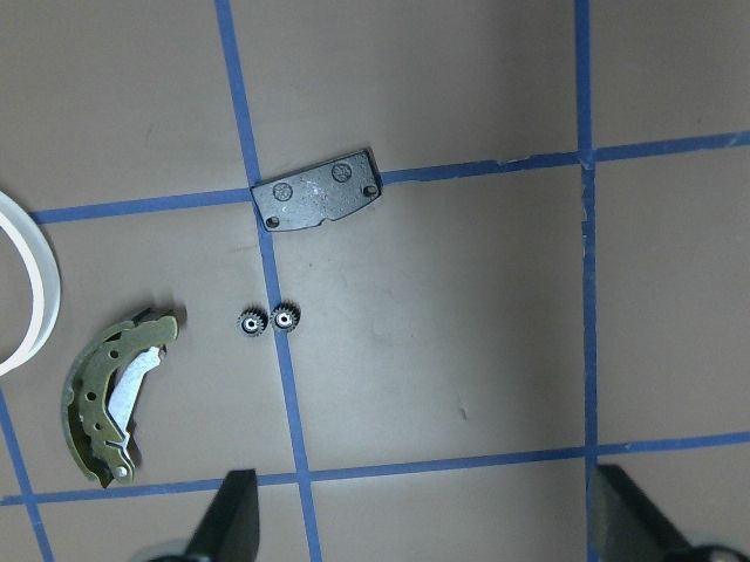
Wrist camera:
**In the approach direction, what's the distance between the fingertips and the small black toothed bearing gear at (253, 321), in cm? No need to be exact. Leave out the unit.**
26

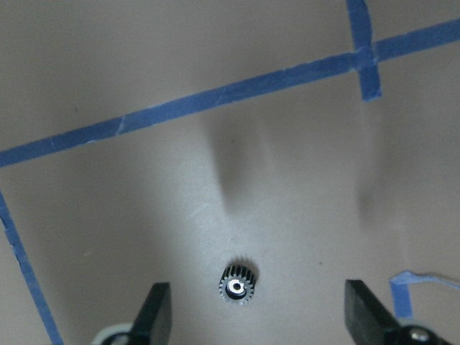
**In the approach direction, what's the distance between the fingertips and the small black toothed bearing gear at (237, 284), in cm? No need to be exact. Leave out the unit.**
4

